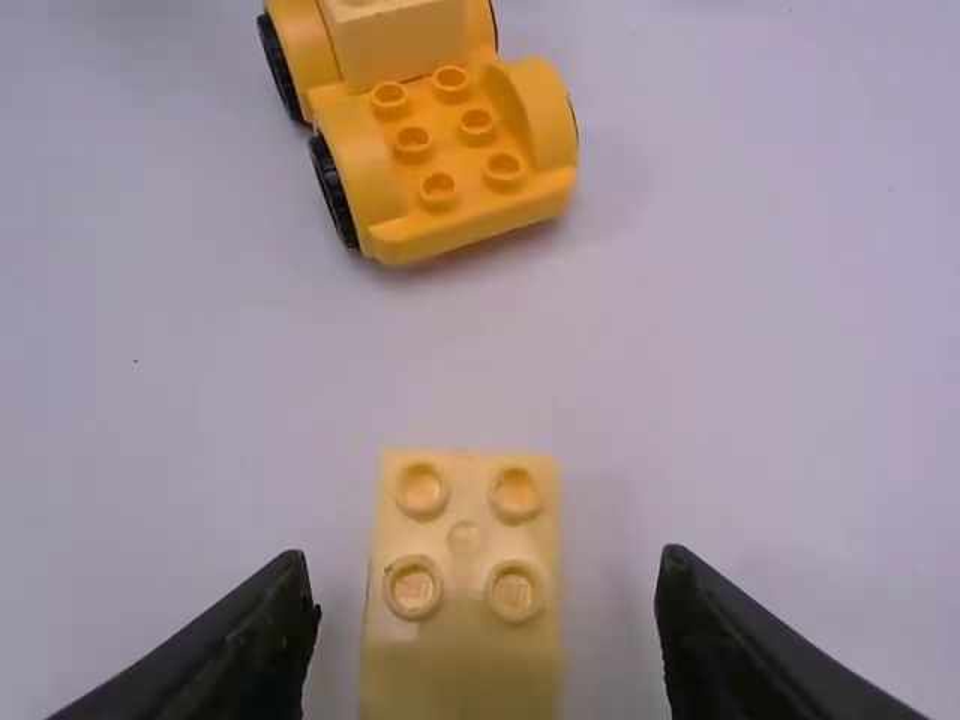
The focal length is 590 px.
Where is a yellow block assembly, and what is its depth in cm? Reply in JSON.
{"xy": [444, 150], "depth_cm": 13.7}
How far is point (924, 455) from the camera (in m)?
0.130
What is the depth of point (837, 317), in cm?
14.6
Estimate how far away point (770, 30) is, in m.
0.199
